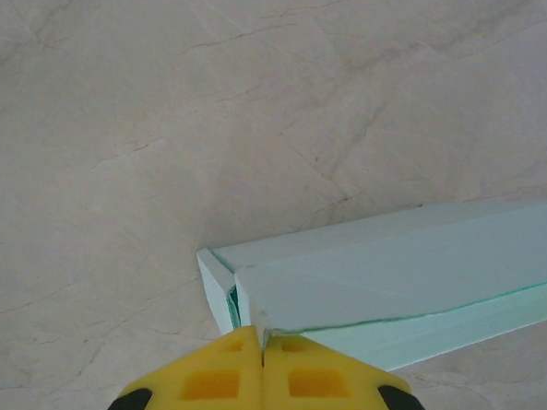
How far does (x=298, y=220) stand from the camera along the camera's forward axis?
0.223m

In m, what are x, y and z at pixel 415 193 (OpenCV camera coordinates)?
(0.095, -0.008, 0.245)

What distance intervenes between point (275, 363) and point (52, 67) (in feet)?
0.622

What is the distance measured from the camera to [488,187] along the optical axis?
26.1 centimetres

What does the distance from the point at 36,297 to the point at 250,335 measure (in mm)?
159

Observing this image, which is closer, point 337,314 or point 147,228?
point 337,314

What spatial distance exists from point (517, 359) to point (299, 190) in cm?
21.7

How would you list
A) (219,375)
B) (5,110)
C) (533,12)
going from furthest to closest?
1. (533,12)
2. (5,110)
3. (219,375)

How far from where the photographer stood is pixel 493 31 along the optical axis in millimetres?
254

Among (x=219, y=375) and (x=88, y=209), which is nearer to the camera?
(x=219, y=375)

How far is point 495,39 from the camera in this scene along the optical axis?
255 millimetres

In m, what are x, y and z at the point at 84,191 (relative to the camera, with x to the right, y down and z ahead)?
(-0.101, -0.007, 0.189)

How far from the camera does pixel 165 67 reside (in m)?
0.197

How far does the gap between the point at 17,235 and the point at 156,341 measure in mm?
94

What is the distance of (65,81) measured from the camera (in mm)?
184

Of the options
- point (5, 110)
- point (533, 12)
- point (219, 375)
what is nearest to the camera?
point (219, 375)

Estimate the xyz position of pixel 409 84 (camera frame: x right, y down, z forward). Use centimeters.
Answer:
(8.8, -7.9, 23.9)

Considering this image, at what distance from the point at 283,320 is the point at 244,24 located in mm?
180

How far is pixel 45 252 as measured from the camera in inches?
7.31

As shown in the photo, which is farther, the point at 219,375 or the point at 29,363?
the point at 29,363

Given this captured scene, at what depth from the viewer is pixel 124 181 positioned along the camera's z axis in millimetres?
194

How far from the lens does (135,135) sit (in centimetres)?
19.5

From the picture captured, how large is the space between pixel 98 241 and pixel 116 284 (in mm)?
26
